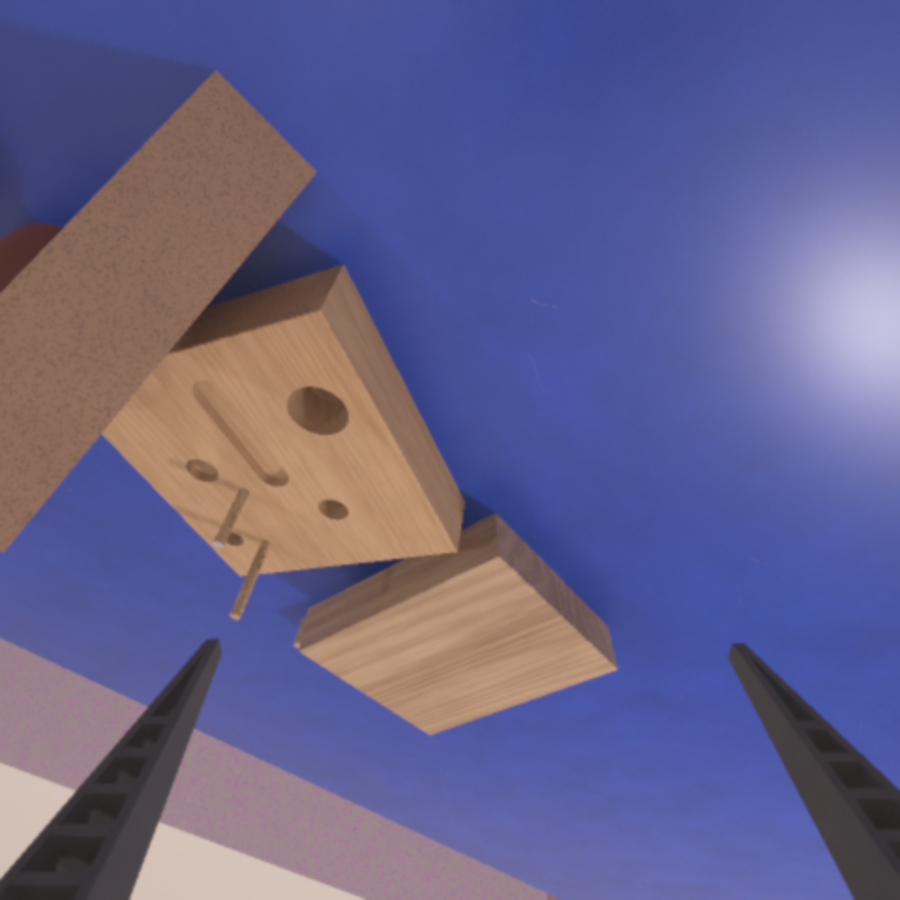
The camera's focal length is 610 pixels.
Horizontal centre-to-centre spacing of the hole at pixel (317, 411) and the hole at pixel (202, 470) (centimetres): 7.8
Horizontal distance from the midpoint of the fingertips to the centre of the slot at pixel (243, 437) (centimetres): 13.2
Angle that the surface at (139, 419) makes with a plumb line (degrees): 90
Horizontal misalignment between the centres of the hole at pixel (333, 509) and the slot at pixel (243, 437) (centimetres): 5.7
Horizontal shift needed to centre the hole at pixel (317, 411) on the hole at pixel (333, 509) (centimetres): 6.4
